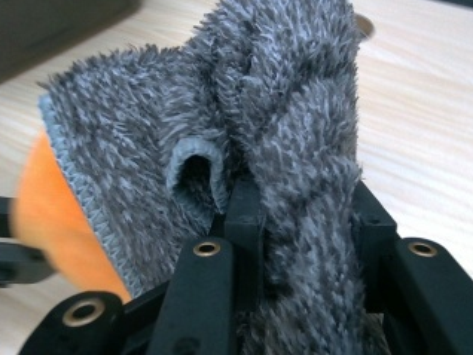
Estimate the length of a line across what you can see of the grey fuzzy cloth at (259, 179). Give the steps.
Real size: about 7.8 cm
Opposite edges: (76, 194), (359, 171)
Apparent size = sqrt((359 - 76)^2 + (194 - 171)^2) = 284 px
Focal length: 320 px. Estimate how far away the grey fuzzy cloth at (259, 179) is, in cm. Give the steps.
Depth = focal length * real size / apparent size = 320 * 7.8 / 284 = 8.8 cm
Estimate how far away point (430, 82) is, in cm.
28.2
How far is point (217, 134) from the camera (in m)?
0.089
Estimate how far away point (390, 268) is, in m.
0.071
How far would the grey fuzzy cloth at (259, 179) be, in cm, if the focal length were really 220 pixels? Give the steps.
Depth = focal length * real size / apparent size = 220 * 7.8 / 284 = 6.0 cm
